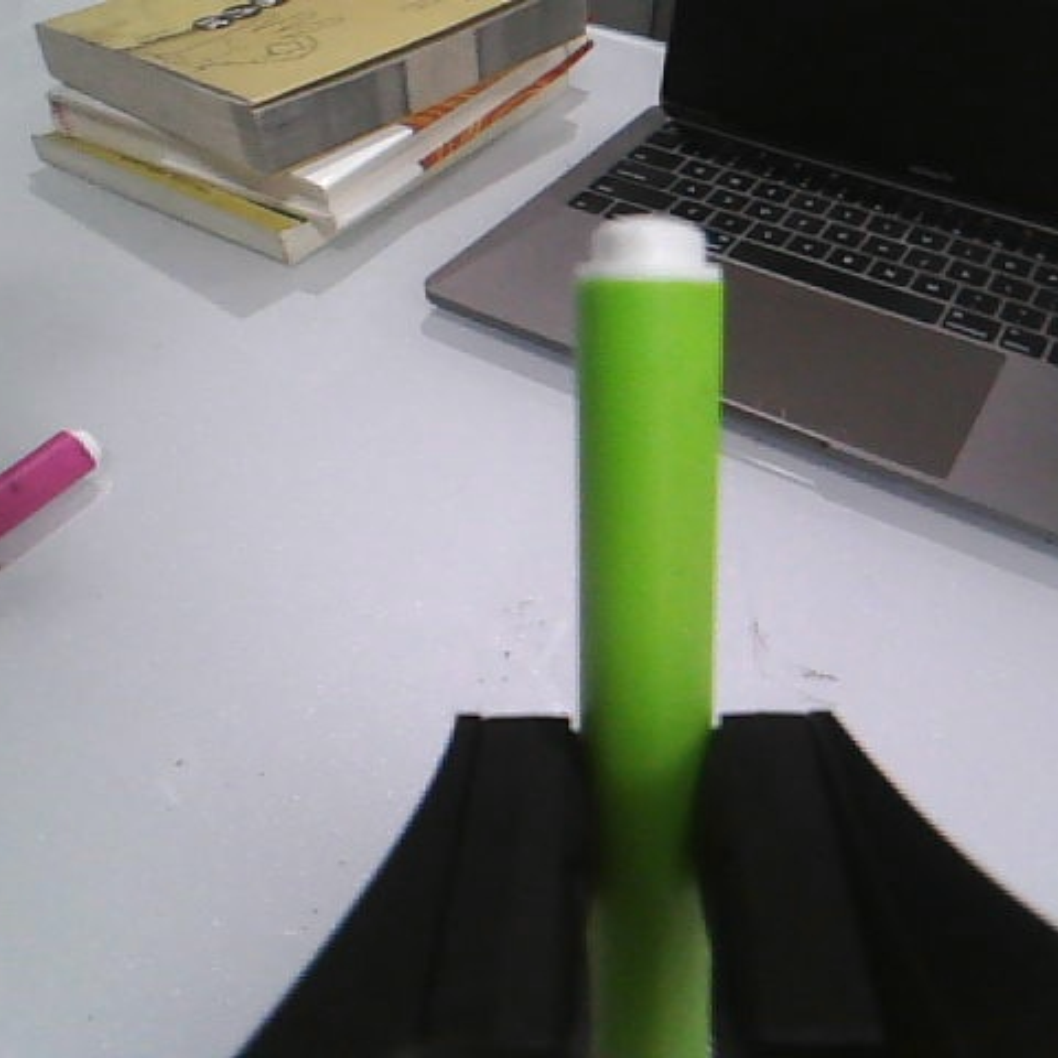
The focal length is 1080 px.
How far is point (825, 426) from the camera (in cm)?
38.9
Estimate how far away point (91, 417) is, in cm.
38.4
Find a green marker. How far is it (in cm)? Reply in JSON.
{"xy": [646, 292], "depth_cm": 9.7}
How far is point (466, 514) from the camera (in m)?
0.36
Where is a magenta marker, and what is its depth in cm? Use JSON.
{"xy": [69, 452], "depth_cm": 35.1}
